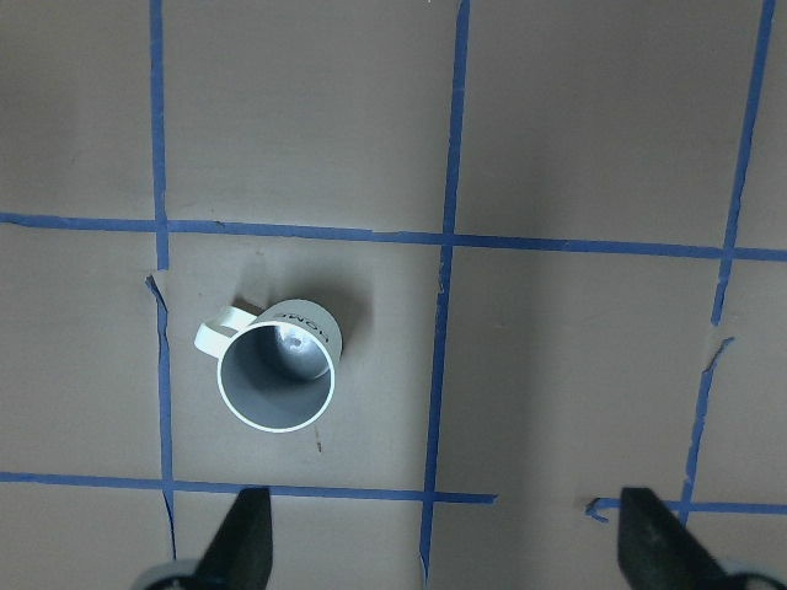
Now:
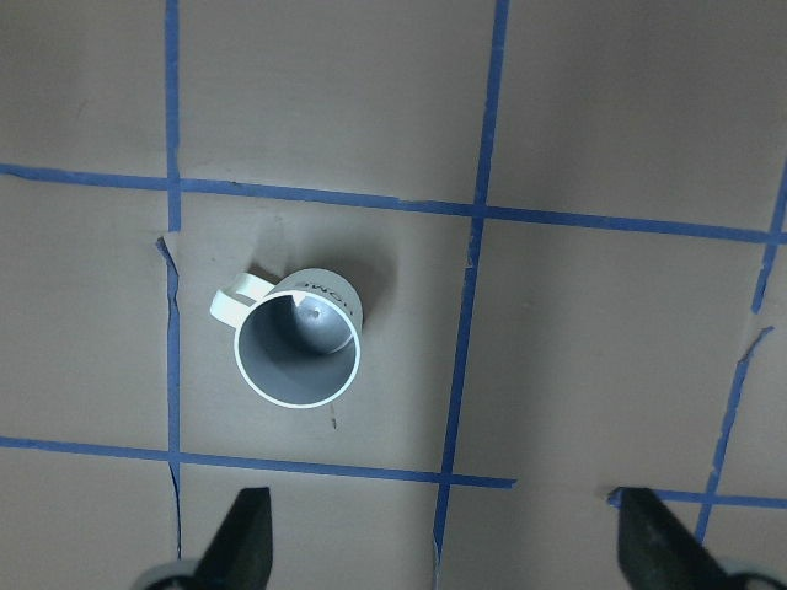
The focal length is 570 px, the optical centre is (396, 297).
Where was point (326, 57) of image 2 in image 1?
[299, 104]
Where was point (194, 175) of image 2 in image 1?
[181, 216]
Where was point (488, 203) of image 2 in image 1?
[456, 231]
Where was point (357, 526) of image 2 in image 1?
[346, 547]
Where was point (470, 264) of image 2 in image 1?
[441, 290]
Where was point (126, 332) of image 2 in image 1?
[119, 366]
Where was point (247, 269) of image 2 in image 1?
[232, 302]
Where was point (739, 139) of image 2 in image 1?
[687, 164]
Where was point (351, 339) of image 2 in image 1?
[329, 365]
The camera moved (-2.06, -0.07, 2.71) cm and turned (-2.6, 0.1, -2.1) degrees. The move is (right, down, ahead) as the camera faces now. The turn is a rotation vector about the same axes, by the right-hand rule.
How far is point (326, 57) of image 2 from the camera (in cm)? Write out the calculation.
In image 1: (299, 104)
Lens distortion: small
Corrected for the turn = (299, 104) rotated by (2.6, -0.1, 2.1) degrees = (304, 71)
Parallax in x = 304 - 326 = -22 px
Pixels from centre = 304 - 396 = -92 px
Depth = (focal length × move right - pixels from centre × move ahead) / parallax = (570 × (-2.06) - (-92) × 2.71) / (-22) = (-1174.2 - (-249.32)) / (-22) = -924.88 / (-22) = 42.0 cm
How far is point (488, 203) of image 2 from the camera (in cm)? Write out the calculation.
In image 1: (456, 231)
Lens distortion: small
Corrected for the turn = (456, 231) rotated by (2.6, -0.1, 2.1) degrees = (458, 207)
Parallax in x = 458 - 488 = -30 px
Pixels from centre = 458 - 396 = 62 px
Depth = (focal length × move right - pixels from centre × move ahead) / parallax = (570 × (-2.06) - 62 × 2.71) / (-30) = (-1174.2 - 168.02) / (-30) = -1342.22 / (-30) = 44.7 cm
